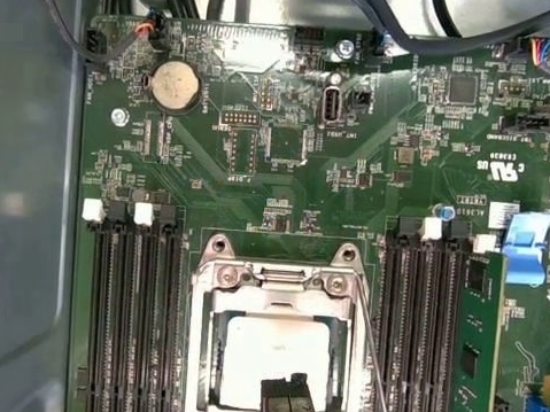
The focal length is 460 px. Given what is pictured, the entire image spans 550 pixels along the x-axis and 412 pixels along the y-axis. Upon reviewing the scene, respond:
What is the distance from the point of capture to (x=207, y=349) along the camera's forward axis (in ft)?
0.635

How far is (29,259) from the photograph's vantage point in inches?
6.34

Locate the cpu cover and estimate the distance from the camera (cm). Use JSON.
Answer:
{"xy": [279, 277], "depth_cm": 19.1}

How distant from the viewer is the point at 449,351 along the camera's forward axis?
195 mm

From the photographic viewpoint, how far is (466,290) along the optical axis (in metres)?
0.190

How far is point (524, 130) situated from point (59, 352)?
219mm

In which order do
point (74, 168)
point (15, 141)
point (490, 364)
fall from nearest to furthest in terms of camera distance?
point (15, 141), point (490, 364), point (74, 168)

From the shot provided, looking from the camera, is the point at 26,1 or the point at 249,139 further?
the point at 249,139

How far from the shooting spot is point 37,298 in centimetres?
16.8

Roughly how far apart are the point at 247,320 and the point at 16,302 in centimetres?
8.7

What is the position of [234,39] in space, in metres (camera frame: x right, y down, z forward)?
(-0.017, -0.071, 0.195)

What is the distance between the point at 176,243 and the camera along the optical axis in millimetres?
194

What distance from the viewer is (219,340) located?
192 mm

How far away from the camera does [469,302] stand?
187mm

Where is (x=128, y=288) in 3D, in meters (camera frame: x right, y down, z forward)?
(-0.063, 0.035, 0.193)

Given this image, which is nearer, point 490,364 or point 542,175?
point 490,364

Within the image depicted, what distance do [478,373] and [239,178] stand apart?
12.2cm

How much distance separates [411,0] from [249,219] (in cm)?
12.4
